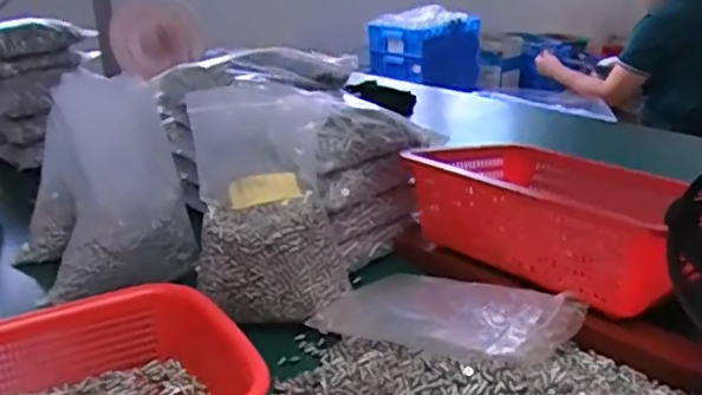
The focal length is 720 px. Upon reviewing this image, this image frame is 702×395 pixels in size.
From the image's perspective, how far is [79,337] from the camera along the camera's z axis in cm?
58.0

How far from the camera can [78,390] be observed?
0.565 metres

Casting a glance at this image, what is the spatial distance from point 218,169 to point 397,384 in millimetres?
311

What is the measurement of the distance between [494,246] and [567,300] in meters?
0.204

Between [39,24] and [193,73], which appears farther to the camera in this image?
[39,24]

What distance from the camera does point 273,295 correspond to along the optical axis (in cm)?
64.3

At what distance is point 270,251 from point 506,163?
0.361m

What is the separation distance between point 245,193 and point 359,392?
0.752 ft

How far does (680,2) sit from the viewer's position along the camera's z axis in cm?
234.0

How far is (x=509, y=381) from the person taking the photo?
0.529m

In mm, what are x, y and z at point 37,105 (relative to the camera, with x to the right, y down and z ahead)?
(-475, -139, 1090)

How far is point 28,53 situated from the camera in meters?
1.099

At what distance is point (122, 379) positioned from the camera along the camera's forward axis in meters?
0.590

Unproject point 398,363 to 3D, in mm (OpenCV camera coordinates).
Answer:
(39, 135, 586)

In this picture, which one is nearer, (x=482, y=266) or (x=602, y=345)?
(x=602, y=345)

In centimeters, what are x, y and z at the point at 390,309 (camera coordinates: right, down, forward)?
(3.6, 10.2, 65.4)

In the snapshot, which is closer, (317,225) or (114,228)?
(317,225)

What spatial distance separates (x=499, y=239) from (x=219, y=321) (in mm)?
356

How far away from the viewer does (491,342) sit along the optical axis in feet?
1.775

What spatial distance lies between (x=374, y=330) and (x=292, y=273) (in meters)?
0.088

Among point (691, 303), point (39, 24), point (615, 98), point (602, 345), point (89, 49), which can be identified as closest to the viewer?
point (691, 303)

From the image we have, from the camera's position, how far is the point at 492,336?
1.789 feet

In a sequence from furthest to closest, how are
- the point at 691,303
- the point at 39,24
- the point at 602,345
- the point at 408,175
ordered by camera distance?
the point at 39,24, the point at 408,175, the point at 602,345, the point at 691,303
